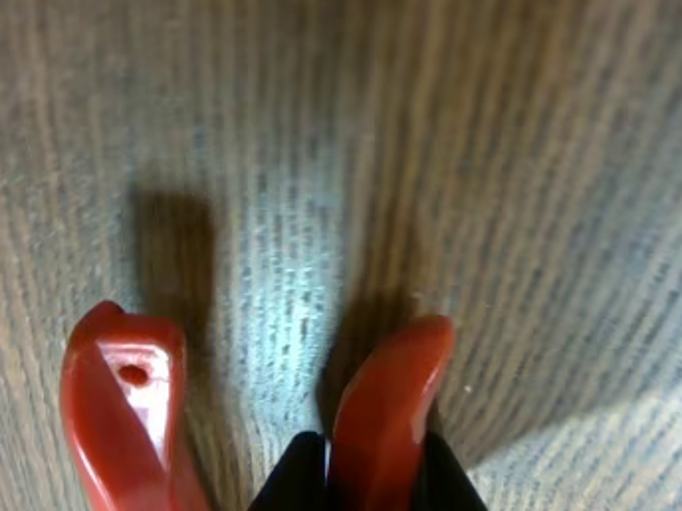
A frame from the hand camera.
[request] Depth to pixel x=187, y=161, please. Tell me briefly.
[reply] The z-distance from the camera to pixel x=187, y=161 is 7.9 cm.
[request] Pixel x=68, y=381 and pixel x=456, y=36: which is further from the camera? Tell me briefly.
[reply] Checking pixel x=68, y=381 against pixel x=456, y=36, the farther from the camera turns out to be pixel x=68, y=381.
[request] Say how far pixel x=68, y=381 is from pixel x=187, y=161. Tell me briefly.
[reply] Straight-line distance, pixel x=68, y=381 to pixel x=187, y=161: 3.3 cm.
